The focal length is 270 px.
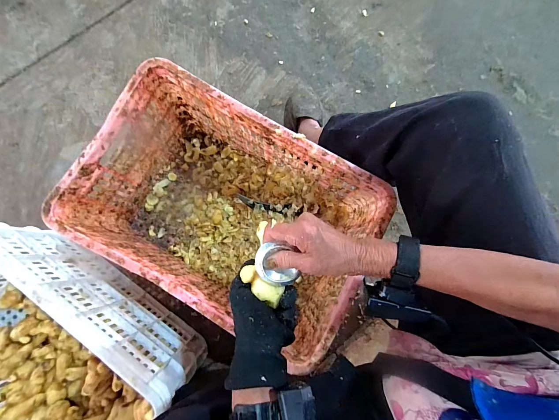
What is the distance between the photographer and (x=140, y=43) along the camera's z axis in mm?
797

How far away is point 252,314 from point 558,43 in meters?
1.19

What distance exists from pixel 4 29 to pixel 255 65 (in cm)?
71.8

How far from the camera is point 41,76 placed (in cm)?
77.2

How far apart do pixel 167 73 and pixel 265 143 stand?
223 millimetres

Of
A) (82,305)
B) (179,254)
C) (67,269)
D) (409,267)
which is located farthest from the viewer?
(179,254)

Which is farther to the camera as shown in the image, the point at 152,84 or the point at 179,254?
the point at 179,254

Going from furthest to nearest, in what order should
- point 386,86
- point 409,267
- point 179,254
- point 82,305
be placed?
point 386,86 → point 179,254 → point 82,305 → point 409,267

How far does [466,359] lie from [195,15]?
101.3 centimetres

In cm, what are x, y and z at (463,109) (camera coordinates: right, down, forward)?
(22.1, -12.0, 32.8)

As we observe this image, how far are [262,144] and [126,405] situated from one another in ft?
1.79

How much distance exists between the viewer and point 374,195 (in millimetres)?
519

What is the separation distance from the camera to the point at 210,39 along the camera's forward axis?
80.5 centimetres

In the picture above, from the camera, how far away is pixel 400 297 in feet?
1.00

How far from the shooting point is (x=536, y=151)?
777 mm

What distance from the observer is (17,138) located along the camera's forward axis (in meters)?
0.74

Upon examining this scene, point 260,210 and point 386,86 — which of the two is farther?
point 386,86

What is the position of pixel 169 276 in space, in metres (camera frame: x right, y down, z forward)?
(-0.189, 0.113, 0.469)

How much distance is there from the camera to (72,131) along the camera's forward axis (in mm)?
758

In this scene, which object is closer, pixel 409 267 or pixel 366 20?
pixel 409 267

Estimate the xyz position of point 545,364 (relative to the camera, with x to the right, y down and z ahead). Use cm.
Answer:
(29.3, 17.0, 30.3)

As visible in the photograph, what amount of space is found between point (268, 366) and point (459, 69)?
0.95m

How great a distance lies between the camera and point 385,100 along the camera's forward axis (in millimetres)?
805
